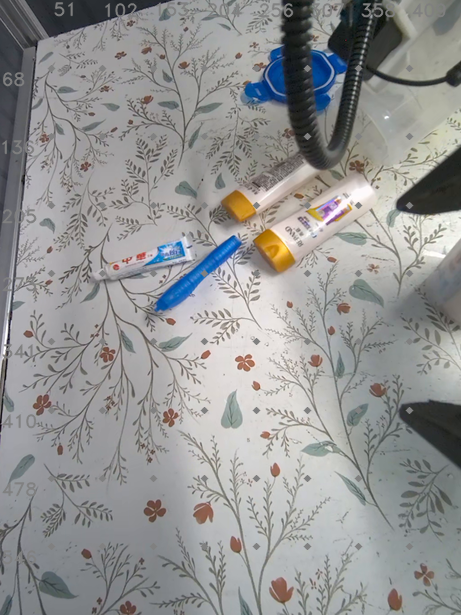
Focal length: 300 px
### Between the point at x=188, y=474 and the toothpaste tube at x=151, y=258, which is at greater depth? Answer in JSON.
{"result": "toothpaste tube at x=151, y=258"}

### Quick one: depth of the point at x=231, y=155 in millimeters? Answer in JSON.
{"result_mm": 369}

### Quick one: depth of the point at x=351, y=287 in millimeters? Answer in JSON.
{"result_mm": 288}

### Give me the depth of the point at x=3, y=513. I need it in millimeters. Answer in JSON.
{"result_mm": 273}

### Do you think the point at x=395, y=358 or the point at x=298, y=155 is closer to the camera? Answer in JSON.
{"result": "point at x=395, y=358"}

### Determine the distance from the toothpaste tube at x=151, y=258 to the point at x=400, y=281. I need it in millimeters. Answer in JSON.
{"result_mm": 233}

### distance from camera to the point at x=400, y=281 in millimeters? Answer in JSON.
{"result_mm": 280}

